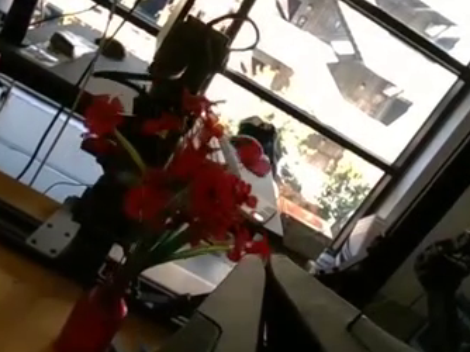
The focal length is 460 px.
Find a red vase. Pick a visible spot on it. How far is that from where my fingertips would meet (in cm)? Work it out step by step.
Where the fingertips would meet: pixel (253, 276), depth ~ 11.0 cm
Red vase: pixel (99, 311), depth ~ 53.2 cm
Ahead = object depth - fingertip depth = 53.2 - 11.0 = 42.2 cm
Right of the fingertips ~ -14.1 cm
Down from the fingertips ~ 11.6 cm
Total distance = sqrt(ahead**2 + right**2 + down**2) = sqrt(42.2**2 + (-14.1)**2 + 11.6**2) = 46.0 cm
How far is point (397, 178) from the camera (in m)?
3.713
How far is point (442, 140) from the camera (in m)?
3.372
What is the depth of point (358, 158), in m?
3.724
